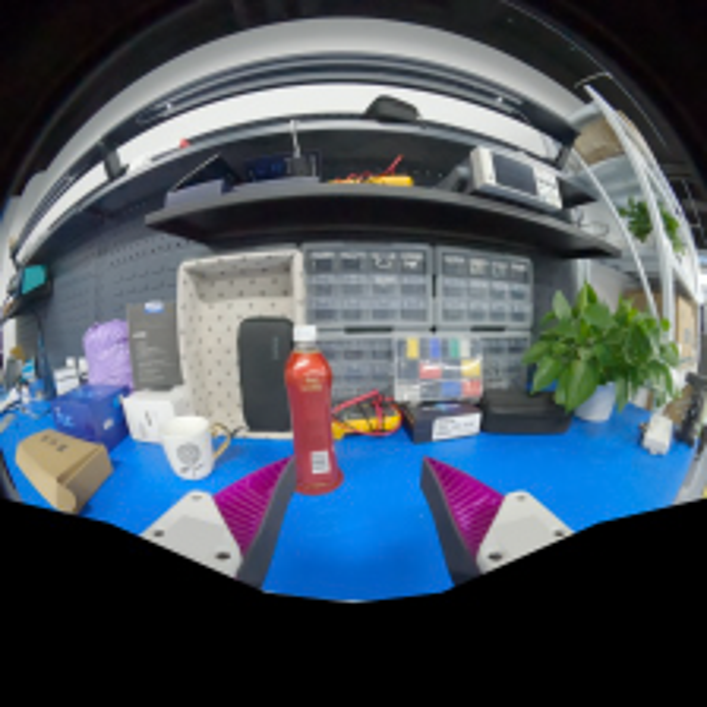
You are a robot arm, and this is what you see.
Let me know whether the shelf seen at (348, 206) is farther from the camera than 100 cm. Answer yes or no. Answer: No.
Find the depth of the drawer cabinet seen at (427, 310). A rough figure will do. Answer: About 59 cm.
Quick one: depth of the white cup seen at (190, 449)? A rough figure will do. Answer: About 33 cm.
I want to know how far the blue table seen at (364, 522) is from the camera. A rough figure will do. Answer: About 29 cm.
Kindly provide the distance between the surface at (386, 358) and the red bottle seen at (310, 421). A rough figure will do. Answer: About 31 cm.
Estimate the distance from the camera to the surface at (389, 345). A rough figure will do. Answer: About 60 cm.
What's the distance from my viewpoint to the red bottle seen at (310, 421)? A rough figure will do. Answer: About 33 cm.
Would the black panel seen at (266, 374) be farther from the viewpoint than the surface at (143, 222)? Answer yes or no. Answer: No.
